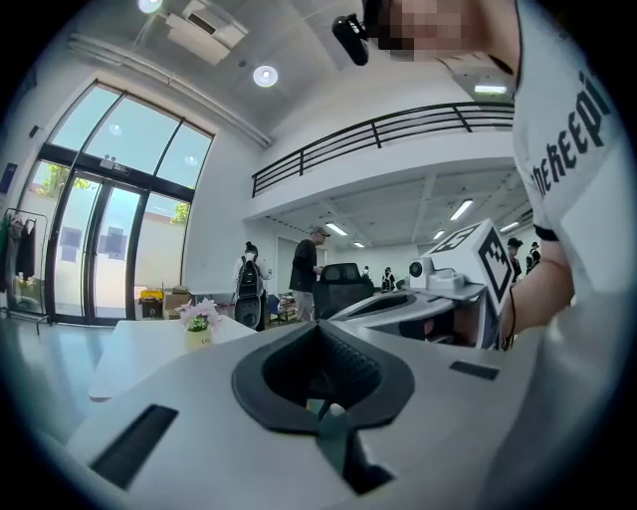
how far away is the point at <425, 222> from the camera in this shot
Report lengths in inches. approximately 154.4 inches
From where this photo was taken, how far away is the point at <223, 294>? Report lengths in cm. approximately 263.0 centimetres
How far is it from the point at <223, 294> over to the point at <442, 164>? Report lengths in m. approximately 4.227 metres
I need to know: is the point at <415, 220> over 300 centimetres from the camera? yes
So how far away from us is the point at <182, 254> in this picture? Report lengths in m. approximately 2.378 metres
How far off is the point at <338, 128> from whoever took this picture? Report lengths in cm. approximately 250.9 centimetres
